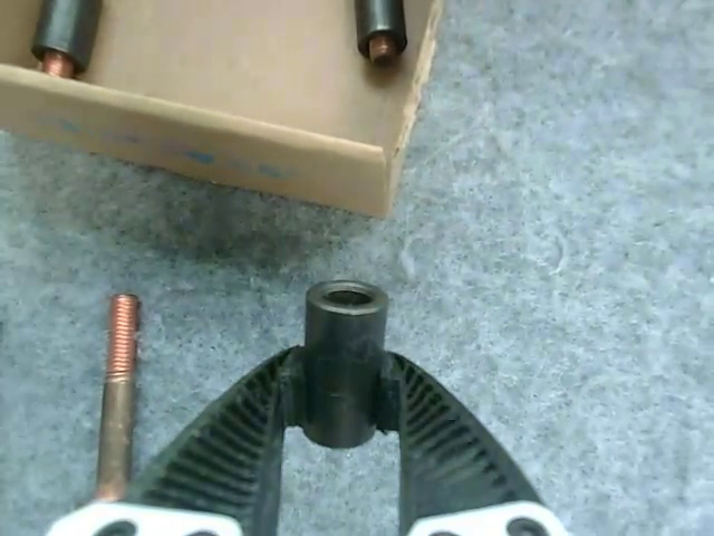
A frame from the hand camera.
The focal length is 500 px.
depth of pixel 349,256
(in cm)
About 18.0 cm.
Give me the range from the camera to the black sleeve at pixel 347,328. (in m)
Looks like 0.108 m.
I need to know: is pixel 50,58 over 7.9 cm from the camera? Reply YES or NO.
YES
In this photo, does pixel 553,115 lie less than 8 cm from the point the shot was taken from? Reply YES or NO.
NO
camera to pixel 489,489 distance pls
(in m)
Roughly 0.081 m from the viewpoint.
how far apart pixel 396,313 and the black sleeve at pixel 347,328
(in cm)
Best guess: 6.8 cm.
